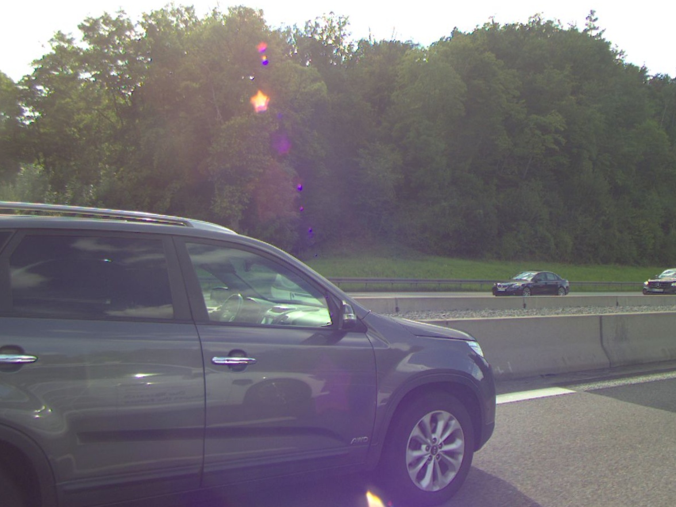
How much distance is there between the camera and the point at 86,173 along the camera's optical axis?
46.0 meters

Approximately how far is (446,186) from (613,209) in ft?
100.0

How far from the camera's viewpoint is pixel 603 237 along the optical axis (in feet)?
238

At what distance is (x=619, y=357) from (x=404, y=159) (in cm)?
5961

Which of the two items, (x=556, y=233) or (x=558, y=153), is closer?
(x=556, y=233)

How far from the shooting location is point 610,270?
200 feet

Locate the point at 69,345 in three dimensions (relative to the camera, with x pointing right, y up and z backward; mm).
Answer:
(-1196, -390, -2474)

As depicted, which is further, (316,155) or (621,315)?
(316,155)

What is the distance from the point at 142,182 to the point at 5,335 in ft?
167

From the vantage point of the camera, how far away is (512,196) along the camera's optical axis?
6743cm

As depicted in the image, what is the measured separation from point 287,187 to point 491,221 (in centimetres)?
2467

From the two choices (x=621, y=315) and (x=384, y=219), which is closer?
(x=621, y=315)

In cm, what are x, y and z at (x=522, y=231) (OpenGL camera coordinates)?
(2067, 240, -6438)

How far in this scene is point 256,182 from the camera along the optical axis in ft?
149

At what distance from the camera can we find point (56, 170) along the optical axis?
4413 centimetres

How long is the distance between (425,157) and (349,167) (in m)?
8.03

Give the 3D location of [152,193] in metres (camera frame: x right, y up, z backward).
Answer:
(-14.75, 4.56, -44.60)

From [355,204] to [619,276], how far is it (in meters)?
27.7

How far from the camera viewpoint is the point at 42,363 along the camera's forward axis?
2418 mm

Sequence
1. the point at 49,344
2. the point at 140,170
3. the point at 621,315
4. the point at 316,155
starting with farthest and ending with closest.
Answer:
the point at 316,155
the point at 140,170
the point at 621,315
the point at 49,344

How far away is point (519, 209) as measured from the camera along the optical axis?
6561 cm

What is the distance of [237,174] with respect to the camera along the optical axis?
4389 cm

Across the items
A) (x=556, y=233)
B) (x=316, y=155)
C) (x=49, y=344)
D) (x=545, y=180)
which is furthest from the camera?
(x=545, y=180)
